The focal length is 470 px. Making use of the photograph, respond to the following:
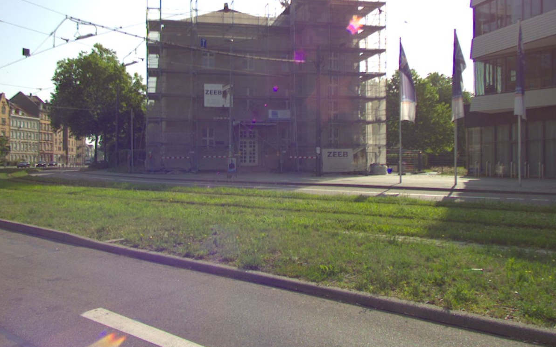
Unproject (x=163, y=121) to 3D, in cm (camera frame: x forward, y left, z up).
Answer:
(3747, 945, 416)

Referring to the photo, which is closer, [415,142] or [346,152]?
[346,152]

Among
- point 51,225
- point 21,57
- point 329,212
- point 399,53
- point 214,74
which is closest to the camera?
point 51,225

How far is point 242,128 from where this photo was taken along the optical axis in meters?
38.3

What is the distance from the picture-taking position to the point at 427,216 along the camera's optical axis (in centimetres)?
1095

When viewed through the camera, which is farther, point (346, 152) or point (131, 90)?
point (131, 90)

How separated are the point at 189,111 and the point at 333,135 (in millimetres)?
12067

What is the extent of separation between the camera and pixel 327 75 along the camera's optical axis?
39.8m

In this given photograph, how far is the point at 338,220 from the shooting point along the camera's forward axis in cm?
1012

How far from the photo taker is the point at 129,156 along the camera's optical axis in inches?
1530

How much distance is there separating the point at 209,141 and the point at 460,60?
23188 mm

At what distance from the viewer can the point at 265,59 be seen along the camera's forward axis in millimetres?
41351

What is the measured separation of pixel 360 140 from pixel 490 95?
10390 mm

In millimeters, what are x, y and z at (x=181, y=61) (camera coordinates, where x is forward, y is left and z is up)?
(39318, 8399, 9435)

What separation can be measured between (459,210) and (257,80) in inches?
1199

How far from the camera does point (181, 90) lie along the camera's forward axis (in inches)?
1546

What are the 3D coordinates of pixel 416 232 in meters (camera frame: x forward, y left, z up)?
(8.45, -2.36, -0.99)

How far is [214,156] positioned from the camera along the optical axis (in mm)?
40145

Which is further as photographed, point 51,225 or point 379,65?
point 379,65

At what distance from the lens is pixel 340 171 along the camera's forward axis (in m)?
35.9

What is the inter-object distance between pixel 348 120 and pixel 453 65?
19.8m

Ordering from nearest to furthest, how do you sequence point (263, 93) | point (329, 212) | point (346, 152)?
point (329, 212) < point (346, 152) < point (263, 93)

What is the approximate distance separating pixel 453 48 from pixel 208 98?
2129 centimetres
